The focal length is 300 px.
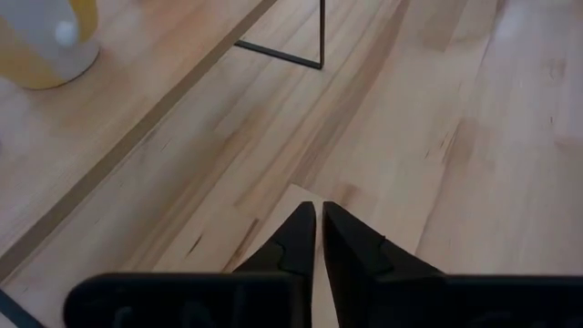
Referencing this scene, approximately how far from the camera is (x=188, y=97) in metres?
0.39

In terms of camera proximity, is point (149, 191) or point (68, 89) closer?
point (68, 89)

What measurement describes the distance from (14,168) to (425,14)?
51.6 centimetres

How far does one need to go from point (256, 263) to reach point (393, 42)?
17.14 inches

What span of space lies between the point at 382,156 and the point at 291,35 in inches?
9.50

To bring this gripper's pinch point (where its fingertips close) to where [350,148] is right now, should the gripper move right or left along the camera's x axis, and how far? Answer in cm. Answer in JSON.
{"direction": "right", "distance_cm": 5.3}

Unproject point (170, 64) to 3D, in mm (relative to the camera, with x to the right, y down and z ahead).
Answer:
(-82, -69, 196)

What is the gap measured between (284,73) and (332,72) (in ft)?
0.21

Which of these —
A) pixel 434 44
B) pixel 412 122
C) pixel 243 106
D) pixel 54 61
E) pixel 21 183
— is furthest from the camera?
pixel 434 44

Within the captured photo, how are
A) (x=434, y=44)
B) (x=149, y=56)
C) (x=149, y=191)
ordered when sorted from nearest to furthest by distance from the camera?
(x=149, y=56) < (x=149, y=191) < (x=434, y=44)

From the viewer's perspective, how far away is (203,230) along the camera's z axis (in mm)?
290

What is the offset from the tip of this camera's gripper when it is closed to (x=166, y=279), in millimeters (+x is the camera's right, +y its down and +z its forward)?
(-26, -5, -74)

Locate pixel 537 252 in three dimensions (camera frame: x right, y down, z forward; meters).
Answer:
(0.217, 0.076, 0.259)

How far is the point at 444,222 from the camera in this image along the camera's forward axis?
0.28 metres

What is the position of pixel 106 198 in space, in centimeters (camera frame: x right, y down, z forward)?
(-20.2, 3.3, 31.6)

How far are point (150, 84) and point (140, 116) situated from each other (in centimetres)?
2.6

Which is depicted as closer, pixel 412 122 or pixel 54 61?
pixel 54 61

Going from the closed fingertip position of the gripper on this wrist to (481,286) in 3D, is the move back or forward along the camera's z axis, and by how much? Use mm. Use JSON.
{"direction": "back", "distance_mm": 75}

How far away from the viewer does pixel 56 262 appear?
282 mm

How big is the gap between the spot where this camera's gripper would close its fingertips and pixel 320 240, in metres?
0.18

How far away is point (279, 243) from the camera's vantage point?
7.2 centimetres

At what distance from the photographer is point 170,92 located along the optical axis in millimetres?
184

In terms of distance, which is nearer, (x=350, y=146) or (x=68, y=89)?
(x=68, y=89)

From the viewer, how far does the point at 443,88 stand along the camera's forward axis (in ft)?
1.20

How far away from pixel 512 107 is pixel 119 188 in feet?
1.51

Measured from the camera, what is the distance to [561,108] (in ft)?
1.11

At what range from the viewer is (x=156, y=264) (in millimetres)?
275
